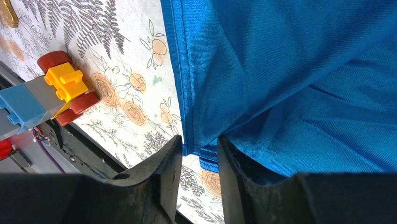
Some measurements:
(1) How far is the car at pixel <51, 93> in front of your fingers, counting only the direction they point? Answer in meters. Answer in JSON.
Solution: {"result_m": 0.056}
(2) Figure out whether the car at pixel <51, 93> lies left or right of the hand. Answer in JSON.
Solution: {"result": "left"}
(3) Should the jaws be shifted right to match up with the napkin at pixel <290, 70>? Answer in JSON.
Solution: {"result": true}
